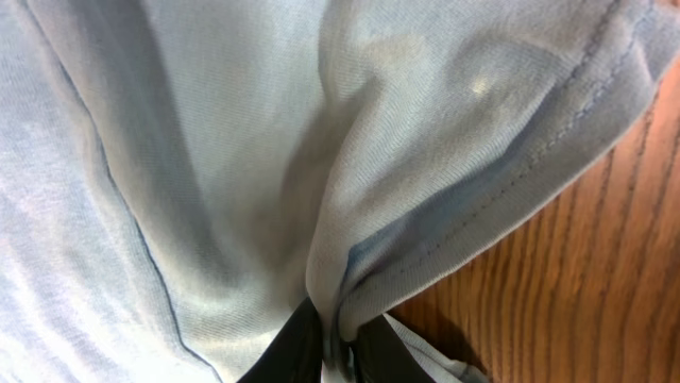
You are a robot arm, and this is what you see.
What's the distance from my viewpoint to point <445, 57>? [centimetres] A rough figure will do. Answer in JSON.
Answer:
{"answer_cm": 9}
Give me the depth of point <381, 49>. [centimetres] A rough figure will do. Answer in JSON.
Answer:
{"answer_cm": 8}
Determine whether point <205, 332> is positioned at a distance of less than 24 centimetres from the camera. Answer in JSON.
Answer:
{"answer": true}
What's the 3D distance point <205, 332> to point <381, 49>? [centimetres] A rough figure will do. Answer in JSON.
Answer:
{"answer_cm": 11}
